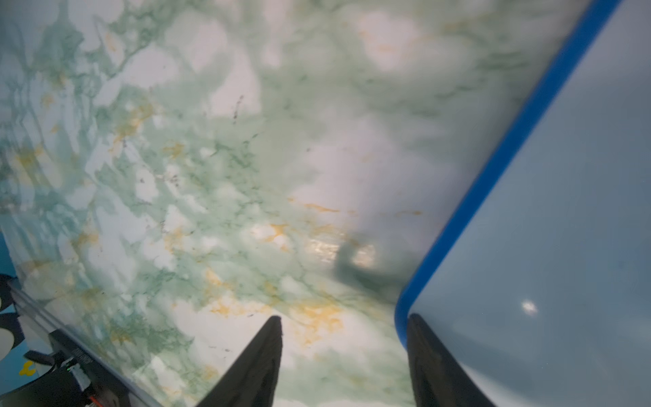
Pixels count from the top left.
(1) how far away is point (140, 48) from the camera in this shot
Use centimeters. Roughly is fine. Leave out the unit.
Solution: 13
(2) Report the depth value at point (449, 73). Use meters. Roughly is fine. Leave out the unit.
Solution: 0.08
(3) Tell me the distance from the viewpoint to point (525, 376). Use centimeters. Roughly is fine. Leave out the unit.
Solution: 8
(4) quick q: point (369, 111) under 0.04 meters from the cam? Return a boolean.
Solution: false
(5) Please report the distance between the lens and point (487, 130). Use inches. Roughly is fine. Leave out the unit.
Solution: 3
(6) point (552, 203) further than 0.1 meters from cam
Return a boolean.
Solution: false
